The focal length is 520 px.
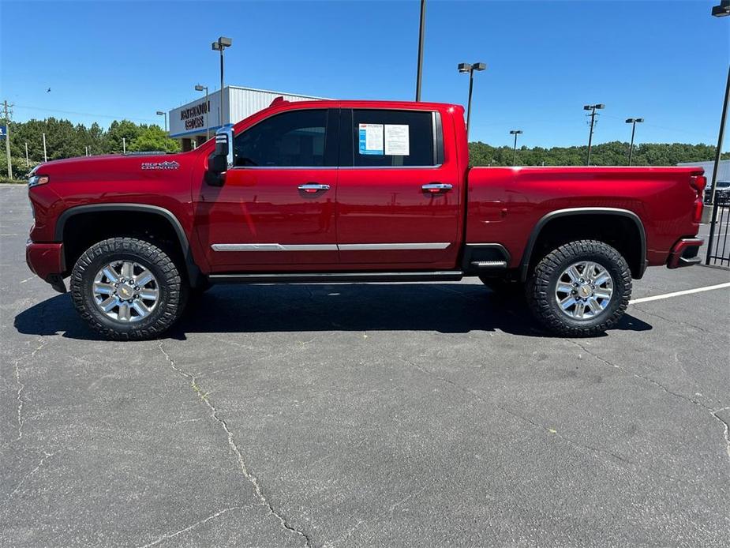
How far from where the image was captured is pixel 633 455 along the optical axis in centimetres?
287

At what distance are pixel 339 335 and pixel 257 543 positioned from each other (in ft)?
9.11

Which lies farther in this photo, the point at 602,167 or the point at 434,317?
the point at 434,317

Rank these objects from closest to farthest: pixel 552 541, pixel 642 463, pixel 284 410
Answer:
pixel 552 541, pixel 642 463, pixel 284 410

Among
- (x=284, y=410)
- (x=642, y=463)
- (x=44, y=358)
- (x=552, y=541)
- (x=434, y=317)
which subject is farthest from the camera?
(x=434, y=317)

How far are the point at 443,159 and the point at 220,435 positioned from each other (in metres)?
2.99

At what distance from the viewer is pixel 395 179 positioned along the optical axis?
15.0 feet

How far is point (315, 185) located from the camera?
4488 millimetres

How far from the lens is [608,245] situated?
4883mm

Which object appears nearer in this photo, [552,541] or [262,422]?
[552,541]

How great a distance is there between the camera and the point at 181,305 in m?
4.66

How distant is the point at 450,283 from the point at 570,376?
339 centimetres

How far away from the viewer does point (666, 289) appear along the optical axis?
285 inches

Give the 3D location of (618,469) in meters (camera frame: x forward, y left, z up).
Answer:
(2.73, -1.32, -1.02)

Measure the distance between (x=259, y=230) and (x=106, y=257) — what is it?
4.35ft

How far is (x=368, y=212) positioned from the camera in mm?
4578

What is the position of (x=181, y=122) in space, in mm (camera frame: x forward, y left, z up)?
(43250, 15173, 12471)

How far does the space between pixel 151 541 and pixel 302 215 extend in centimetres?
288

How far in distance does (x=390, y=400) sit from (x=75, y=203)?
10.1ft

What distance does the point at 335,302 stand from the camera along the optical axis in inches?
239

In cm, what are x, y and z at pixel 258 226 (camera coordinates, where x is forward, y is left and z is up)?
(450, 91, 41)

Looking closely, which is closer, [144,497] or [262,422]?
[144,497]

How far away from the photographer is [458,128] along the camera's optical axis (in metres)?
4.80
